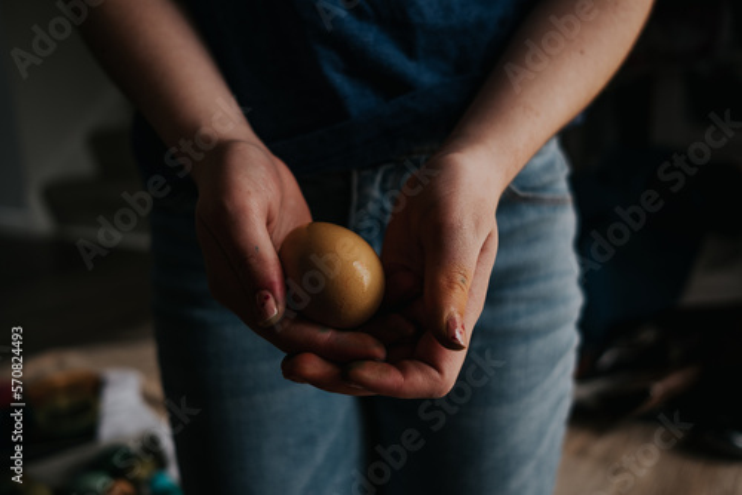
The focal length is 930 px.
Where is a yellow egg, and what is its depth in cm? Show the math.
Position in the image: (331, 274)
Opposite edges: (291, 231), (370, 316)
Size in the image = √((370 - 291)² + (316 - 231)²) = 116 px
Physical size ≈ 5.2 cm
Distance from the camera = focal length × physical size / size in the image = 930 × 5.2 / 116 = 41.7 cm
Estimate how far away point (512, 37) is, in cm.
41.6
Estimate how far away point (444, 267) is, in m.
0.358
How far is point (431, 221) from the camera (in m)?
0.371
